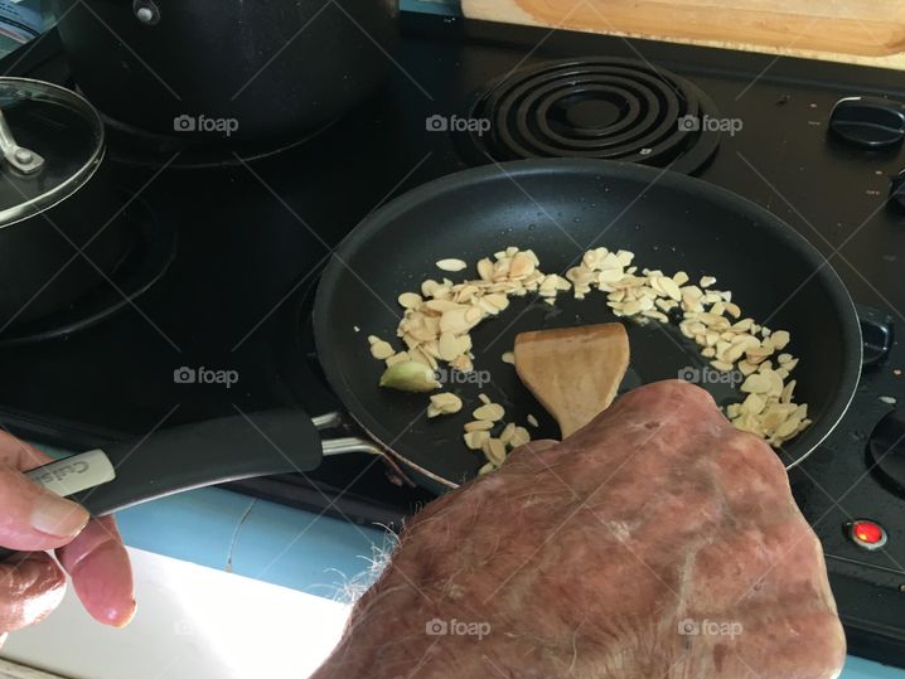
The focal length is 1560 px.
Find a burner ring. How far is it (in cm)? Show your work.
Pixel: (593, 115)
Edges: (466, 112), (714, 115)
Span in the image = √((714 − 466)² + (115 − 112)²) = 248 px
True span ≈ 15.0 cm
Distance = focal length × true span ÷ span in the image = 1560 × 15.0 ÷ 248 = 94.4 cm
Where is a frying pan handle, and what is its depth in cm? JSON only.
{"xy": [127, 479], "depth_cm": 67.4}
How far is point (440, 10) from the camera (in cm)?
105.4
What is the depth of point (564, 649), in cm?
61.6
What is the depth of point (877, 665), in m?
0.677
